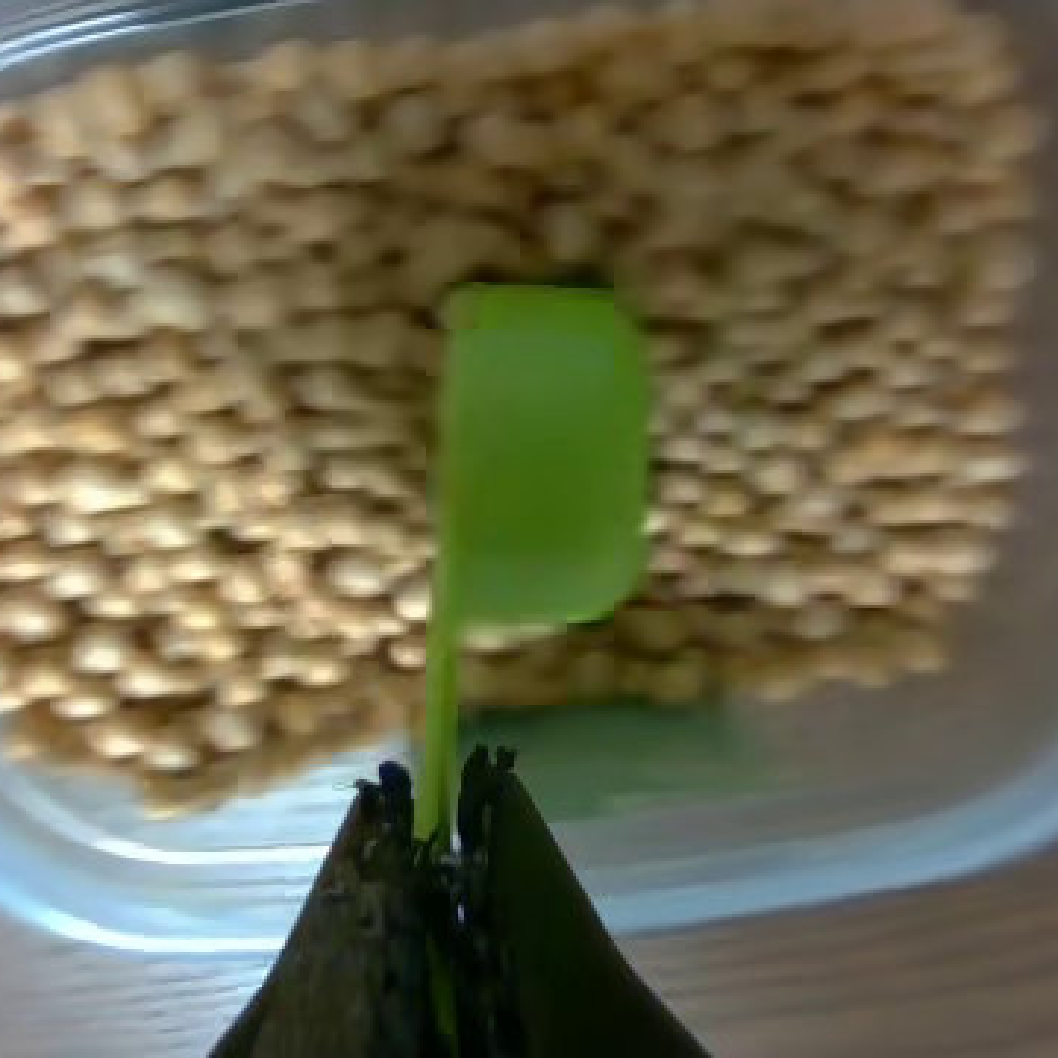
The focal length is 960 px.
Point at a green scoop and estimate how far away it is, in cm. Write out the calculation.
Location: (536, 483)
Opposite edges: (435, 558), (643, 569)
Size in pixels = √((643 − 435)² + (569 − 558)²) = 208 px
Real size ≈ 2.5 cm
Distance = focal length × real size / size in pixels = 960 × 2.5 / 208 = 11.5 cm
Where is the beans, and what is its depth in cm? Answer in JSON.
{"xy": [163, 442], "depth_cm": 11.8}
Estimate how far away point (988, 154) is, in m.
0.111
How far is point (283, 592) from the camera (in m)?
0.125
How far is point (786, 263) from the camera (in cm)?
12.0
